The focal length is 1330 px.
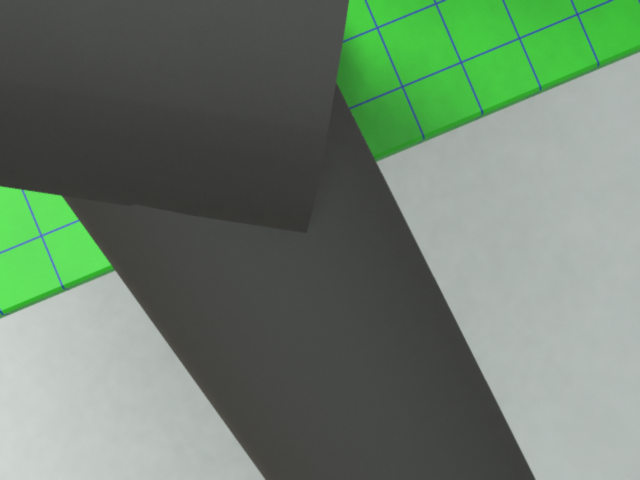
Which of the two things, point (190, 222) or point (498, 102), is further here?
point (498, 102)

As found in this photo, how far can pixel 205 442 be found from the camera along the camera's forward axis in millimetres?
1629

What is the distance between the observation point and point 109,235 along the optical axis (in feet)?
1.12

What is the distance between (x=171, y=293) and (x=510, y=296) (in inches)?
52.66

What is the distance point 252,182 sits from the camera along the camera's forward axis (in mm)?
305

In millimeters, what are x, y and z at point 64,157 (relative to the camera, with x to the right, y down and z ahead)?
(-58, -19, 304)

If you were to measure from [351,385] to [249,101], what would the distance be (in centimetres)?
11.3

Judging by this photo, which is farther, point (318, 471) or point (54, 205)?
point (54, 205)

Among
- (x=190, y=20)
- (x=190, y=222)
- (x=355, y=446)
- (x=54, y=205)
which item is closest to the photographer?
(x=190, y=20)

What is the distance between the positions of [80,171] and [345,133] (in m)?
0.08

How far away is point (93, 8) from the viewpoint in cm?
28.2

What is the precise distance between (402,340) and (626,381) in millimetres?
1339

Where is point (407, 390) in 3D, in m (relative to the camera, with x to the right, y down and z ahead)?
(0.025, 0.044, 0.385)

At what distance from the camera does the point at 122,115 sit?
0.29 metres

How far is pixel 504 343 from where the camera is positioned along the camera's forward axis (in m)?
1.66

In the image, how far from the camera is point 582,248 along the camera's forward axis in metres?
1.67

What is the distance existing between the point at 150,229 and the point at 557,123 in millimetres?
1393

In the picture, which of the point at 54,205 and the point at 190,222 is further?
the point at 54,205

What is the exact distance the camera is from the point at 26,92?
29.0 cm

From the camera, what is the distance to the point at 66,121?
29.6 centimetres

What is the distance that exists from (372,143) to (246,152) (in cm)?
47.3

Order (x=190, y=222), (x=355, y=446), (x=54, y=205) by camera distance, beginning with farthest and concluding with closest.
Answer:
(x=54, y=205) → (x=355, y=446) → (x=190, y=222)

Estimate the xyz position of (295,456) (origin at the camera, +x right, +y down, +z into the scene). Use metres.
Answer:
(-0.007, 0.064, 0.394)
